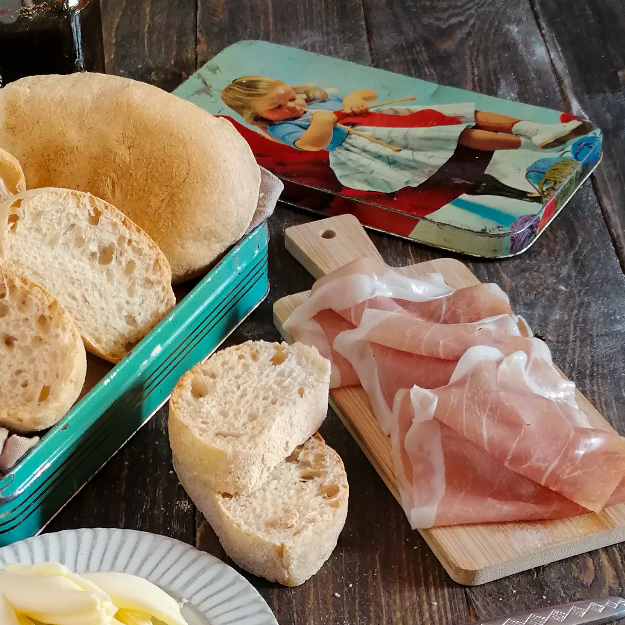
What's farther from the viewpoint: the crusty bread loaf at (134, 158) or the pat of butter at (47, 598)?
=> crusty bread loaf
Where along the depth axis is the vintage metal tray at (401, 146), counting from the camera? Measure in metres. Roughly is fine. Just the number.
=> 0.88
